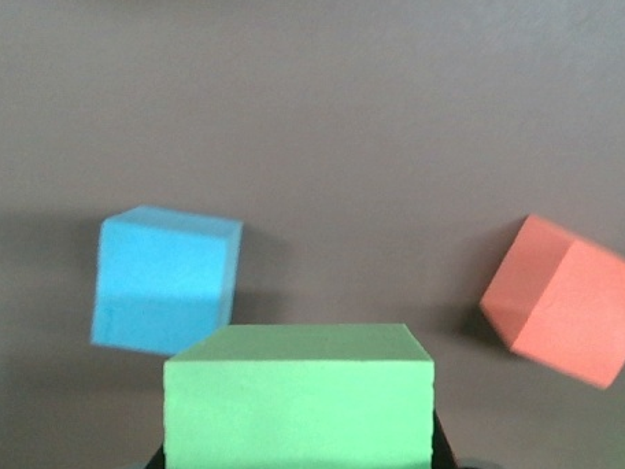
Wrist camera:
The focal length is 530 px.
How far does the point at (287,34) lie from the point of view of this shot?
Answer: 280 millimetres
How long would a straight line from the point at (285,66) to the point at (88,398) be?
Answer: 229 millimetres
nearer the camera? the point at (285,66) or the point at (88,398)
Answer: the point at (285,66)
